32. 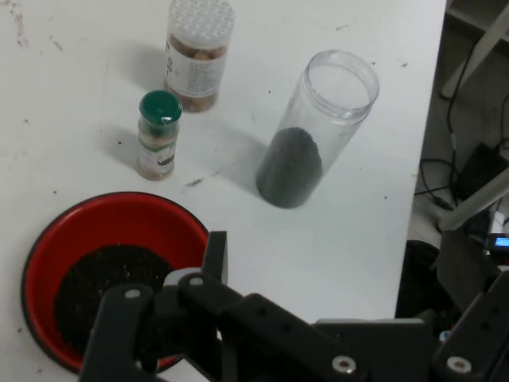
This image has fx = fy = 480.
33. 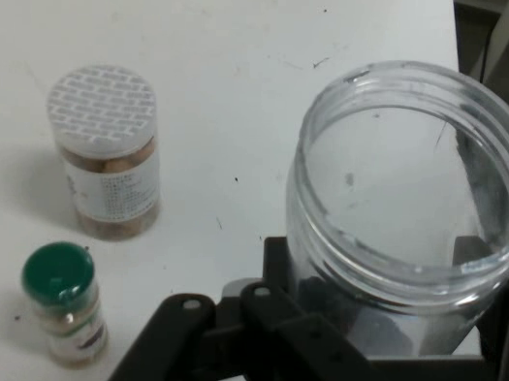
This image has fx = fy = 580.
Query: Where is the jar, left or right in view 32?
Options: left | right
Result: right
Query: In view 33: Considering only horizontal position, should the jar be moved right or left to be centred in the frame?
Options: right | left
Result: right
